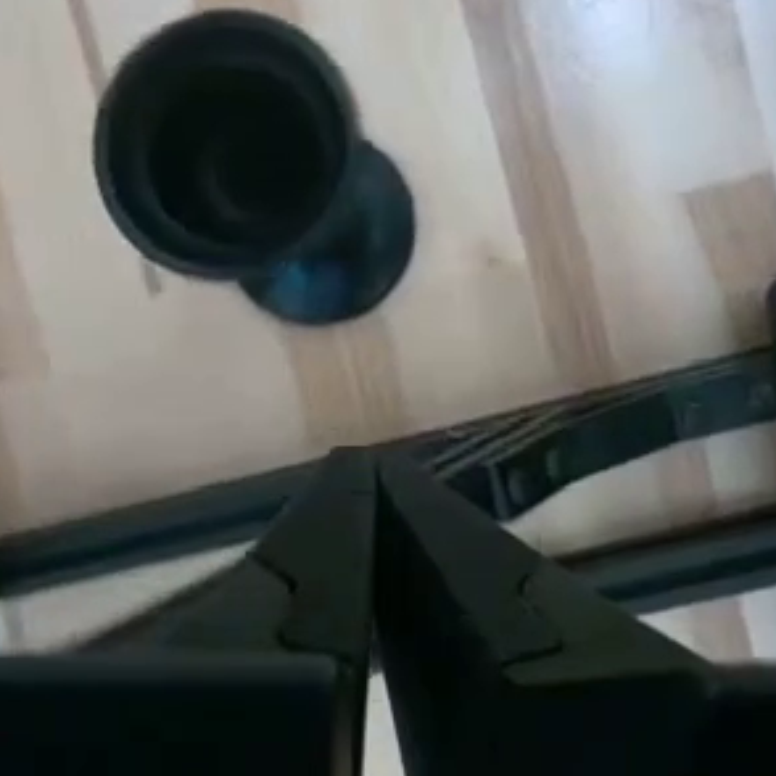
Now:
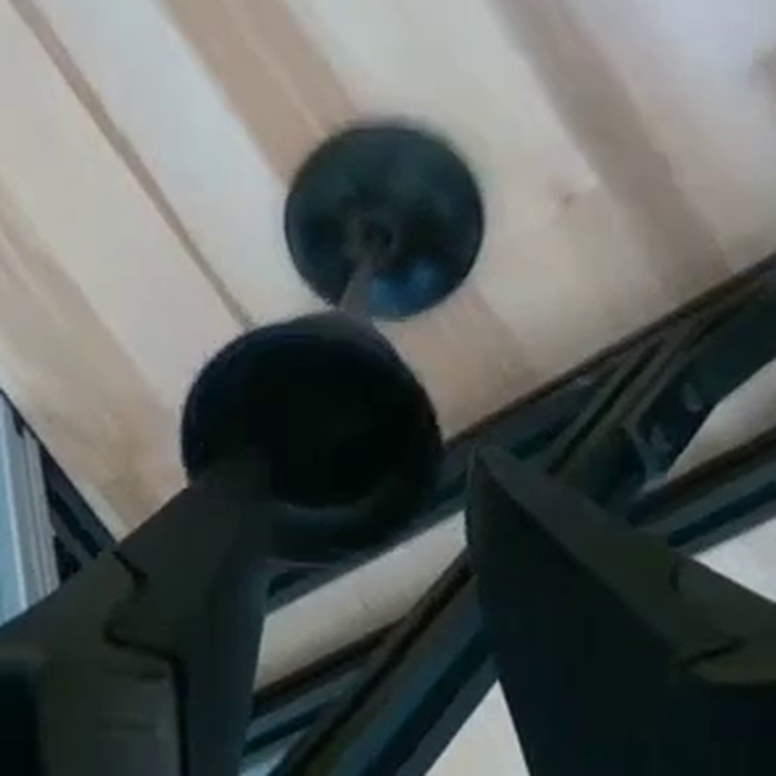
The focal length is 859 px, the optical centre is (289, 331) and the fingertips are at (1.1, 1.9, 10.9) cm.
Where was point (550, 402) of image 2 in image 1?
[418, 444]
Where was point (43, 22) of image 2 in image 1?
out of view
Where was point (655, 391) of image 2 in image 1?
[526, 442]
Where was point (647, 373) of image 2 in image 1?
[522, 430]
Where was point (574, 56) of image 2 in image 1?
[532, 137]
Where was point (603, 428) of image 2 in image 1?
[465, 463]
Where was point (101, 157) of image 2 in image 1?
[75, 80]
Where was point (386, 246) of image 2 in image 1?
[313, 239]
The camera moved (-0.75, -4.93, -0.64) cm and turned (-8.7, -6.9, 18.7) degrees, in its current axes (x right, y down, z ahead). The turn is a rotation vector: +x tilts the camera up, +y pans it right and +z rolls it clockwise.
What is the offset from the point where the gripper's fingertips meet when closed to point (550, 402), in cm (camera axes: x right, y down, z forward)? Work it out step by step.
Same point in image 1: (418, 444)
Lens distortion: small
With the camera's turn undone = (418, 444) rotated by (8.7, 6.9, -18.7) degrees = (533, 251)
Parallax in y = 251 − 402 = -151 px
Pixels from centre = 251 − 331 = -80 px
Depth = (focal length × move down − pixels from centre × move ahead) ÷ parallax = (859 × (-4.93) − (-80) × (-0.64)) ÷ (-151) = (-4234.87 − 51.2) ÷ (-151) = -4286.07 ÷ (-151) = 28.4 cm
Right of the camera = (x − centre x) × depth ÷ focal length = (550 − 289) × 28.4 ÷ 859 = 8.6 cm
Down from the camera = (y − centre y) × depth ÷ focal length = (402 − 331) × 28.4 ÷ 859 = 2.3 cm
Offset = (right, down, depth) − fingertips = (8.6, 2.3, 28.4) − (1.1, 1.9, 10.9) = (7.5, 0.4, 17.5) cm
Between the fingers? no
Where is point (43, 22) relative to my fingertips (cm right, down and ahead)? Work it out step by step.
Same point in image 1: out of view, so can't triangulate
Estimated depth ≈ 29.5 cm
Right of the camera = (x − centre x) × depth ÷ focal length = (43 − 289) × 29.5 ÷ 859 = -8.4 cm
Down from the camera = (y − centre y) × depth ÷ focal length = (22 − 331) × 29.5 ÷ 859 = -10.6 cm
Offset = (right, down, depth) − fingertips = (-8.4, -10.6, 29.5) − (1.1, 1.9, 10.9) = (-9.5, -12.5, 18.6) cm
Between the fingers? no
